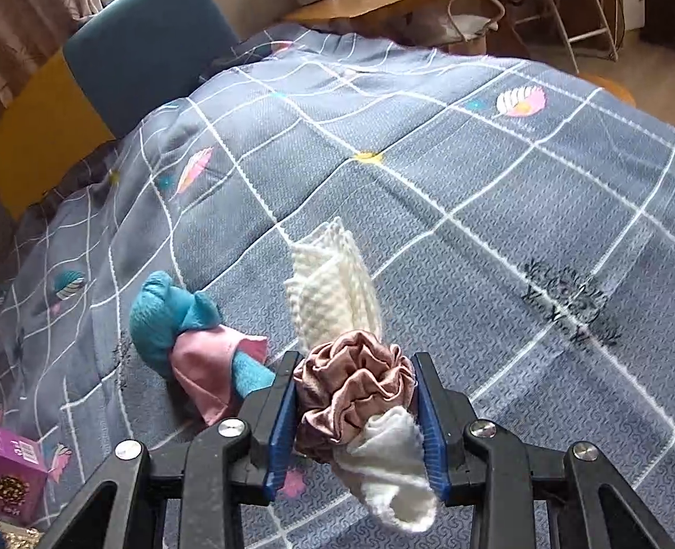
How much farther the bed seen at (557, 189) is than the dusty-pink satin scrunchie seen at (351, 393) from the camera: 11.9 cm.
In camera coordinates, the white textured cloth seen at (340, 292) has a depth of 11.8 cm.
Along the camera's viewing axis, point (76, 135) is 62.7 cm out.
